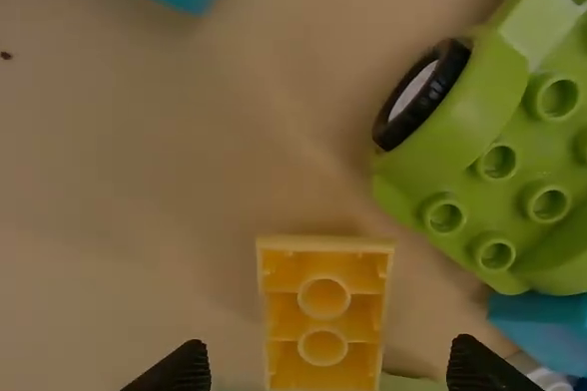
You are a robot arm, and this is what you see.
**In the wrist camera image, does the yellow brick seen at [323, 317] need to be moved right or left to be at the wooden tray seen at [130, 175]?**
Left.

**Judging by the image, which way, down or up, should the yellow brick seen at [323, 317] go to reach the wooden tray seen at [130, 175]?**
Up.

